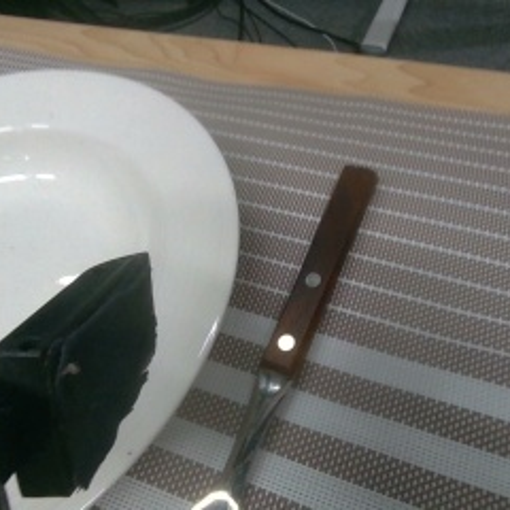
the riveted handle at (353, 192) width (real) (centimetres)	1.4
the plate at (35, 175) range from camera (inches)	8.4
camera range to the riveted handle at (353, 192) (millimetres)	198
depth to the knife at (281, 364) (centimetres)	16.1
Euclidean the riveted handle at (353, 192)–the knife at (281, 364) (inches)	3.2
